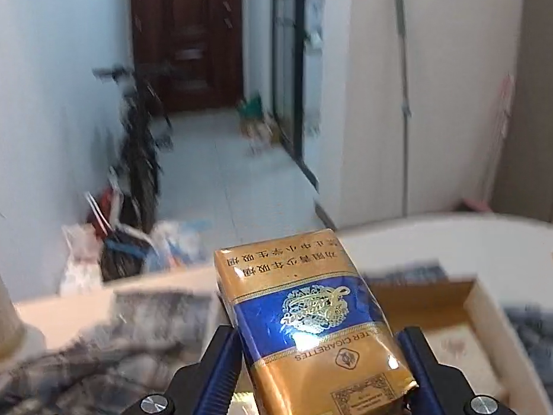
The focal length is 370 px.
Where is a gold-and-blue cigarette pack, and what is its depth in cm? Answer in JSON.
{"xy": [331, 378], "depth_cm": 9.5}
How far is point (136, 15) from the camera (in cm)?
283.4
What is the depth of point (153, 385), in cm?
25.9
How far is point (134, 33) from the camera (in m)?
2.938
